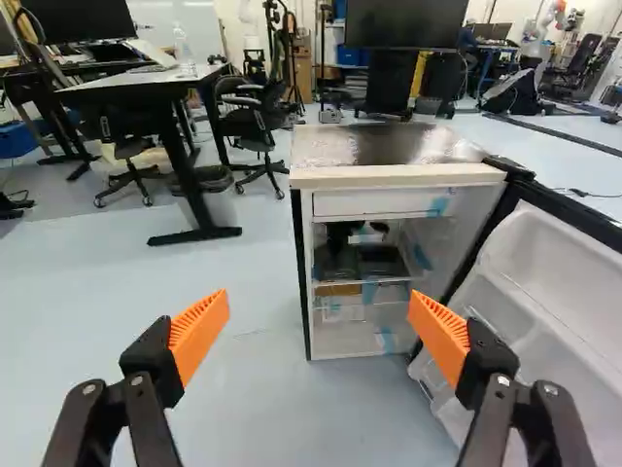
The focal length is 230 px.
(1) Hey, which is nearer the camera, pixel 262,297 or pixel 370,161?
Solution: pixel 370,161
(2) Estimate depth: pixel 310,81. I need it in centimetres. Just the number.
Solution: 448.2
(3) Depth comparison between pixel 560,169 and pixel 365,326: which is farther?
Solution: pixel 560,169
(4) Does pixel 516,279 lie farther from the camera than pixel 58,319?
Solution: No.
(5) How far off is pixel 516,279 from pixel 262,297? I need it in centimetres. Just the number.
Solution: 100.9
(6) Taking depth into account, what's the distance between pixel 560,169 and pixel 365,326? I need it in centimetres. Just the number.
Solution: 307.1
